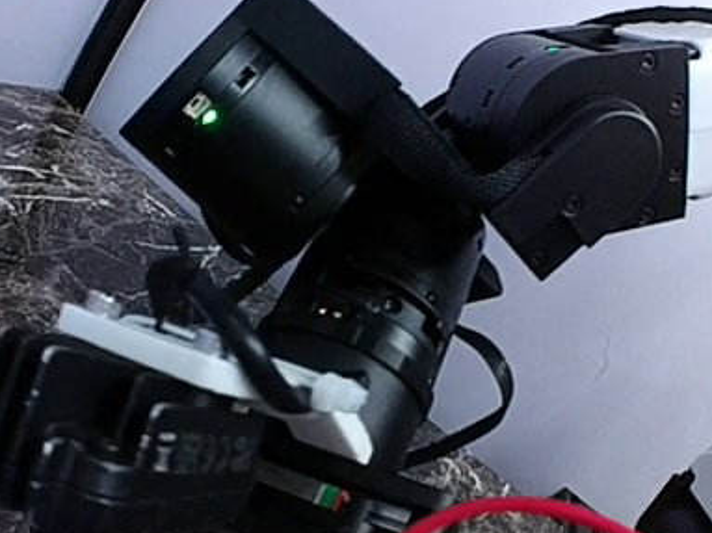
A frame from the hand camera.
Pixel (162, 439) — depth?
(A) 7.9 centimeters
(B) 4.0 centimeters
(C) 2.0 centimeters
A
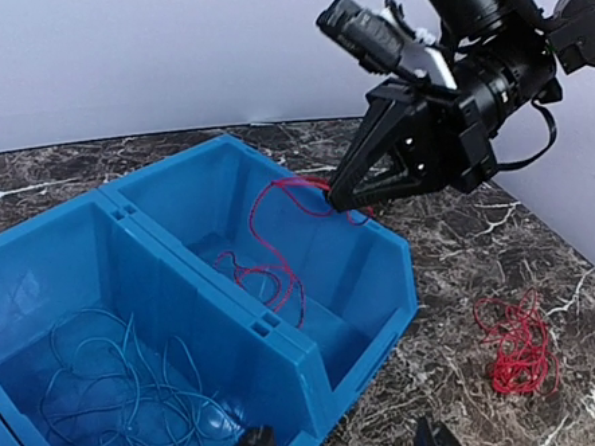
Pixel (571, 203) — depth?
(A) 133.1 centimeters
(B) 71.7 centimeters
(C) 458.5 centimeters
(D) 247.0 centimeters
B
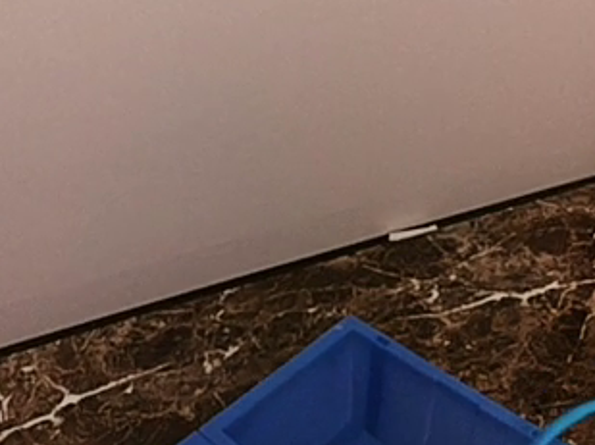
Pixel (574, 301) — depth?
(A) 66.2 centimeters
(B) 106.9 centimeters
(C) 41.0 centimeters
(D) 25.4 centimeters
A
